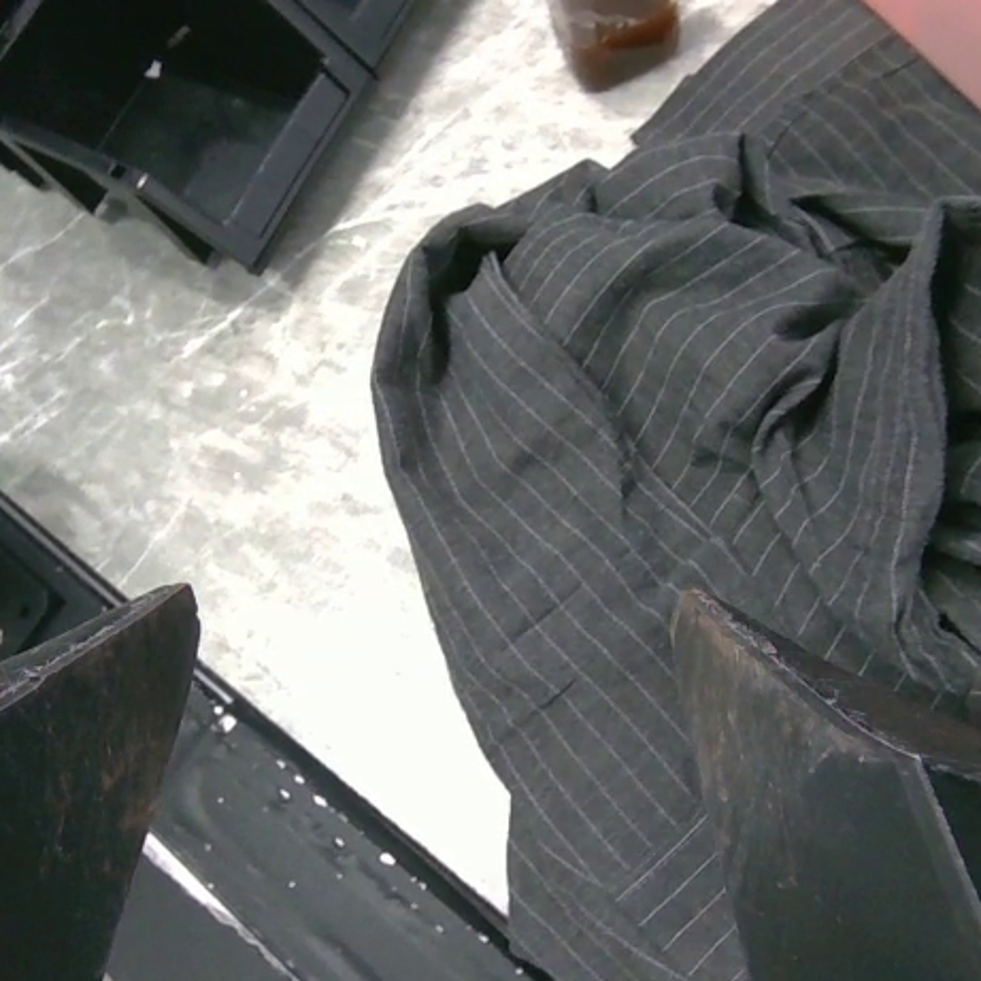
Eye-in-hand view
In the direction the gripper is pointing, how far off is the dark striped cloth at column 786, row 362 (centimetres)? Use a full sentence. Counting only the direction the gripper points, the dark striped cloth at column 786, row 362 is ahead of the jaw tips by 14.3 cm.
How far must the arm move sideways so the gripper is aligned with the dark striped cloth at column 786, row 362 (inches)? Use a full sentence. For the fingers to line up with the dark striped cloth at column 786, row 362, the hand should shift 4.6 in right.
